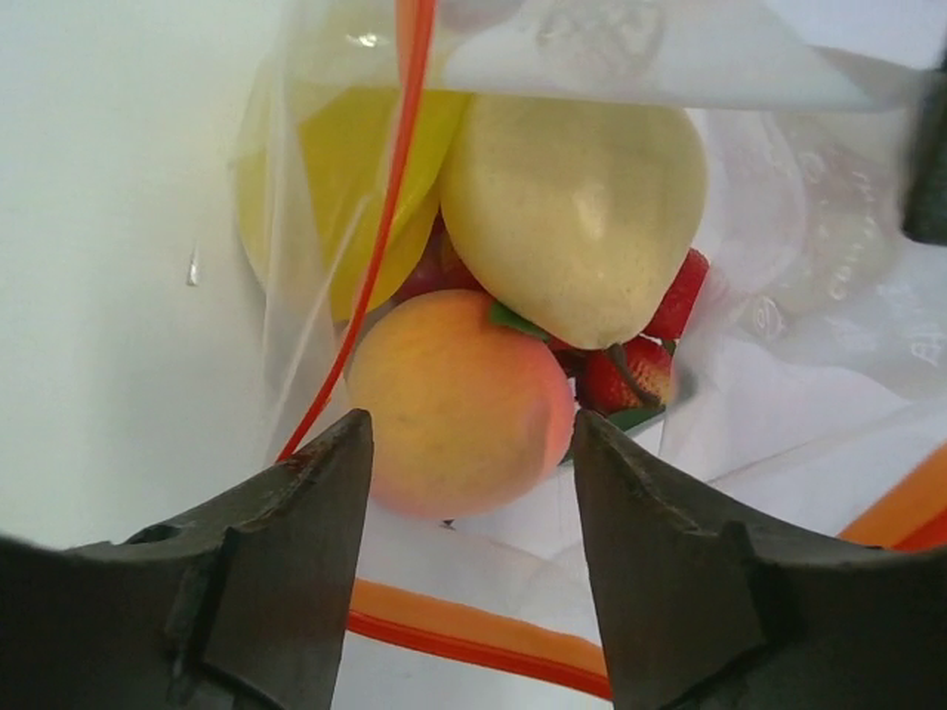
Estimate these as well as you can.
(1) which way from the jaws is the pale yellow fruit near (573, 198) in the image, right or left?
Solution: right
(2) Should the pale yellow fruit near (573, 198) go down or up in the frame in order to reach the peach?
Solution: down
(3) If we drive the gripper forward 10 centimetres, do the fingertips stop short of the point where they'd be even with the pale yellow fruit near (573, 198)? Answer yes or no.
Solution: no
